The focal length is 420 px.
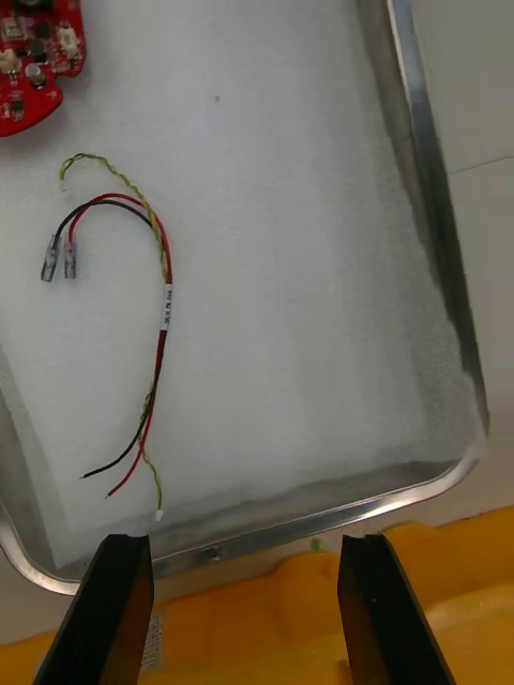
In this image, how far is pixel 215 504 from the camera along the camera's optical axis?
0.24 metres

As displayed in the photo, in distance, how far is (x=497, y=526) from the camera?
25.1cm

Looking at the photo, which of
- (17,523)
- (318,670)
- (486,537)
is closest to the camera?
(318,670)

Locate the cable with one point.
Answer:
[166, 307]

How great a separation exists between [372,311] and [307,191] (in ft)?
0.23

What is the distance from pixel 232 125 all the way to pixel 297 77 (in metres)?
0.04

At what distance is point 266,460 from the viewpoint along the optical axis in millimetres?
238

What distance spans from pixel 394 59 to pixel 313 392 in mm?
161

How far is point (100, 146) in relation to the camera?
20.0 centimetres

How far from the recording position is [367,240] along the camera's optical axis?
0.716 feet

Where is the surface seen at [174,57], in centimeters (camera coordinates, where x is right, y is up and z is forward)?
(-3.4, 13.2, 19.4)

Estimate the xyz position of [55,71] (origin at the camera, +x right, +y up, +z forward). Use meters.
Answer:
(-0.084, 0.118, 0.182)

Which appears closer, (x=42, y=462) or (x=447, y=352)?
(x=447, y=352)

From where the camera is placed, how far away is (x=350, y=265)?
22.0 cm

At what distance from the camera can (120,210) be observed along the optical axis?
20.7cm

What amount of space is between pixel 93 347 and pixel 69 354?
0.044ft

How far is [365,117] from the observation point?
0.677 ft

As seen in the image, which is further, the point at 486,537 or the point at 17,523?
the point at 486,537
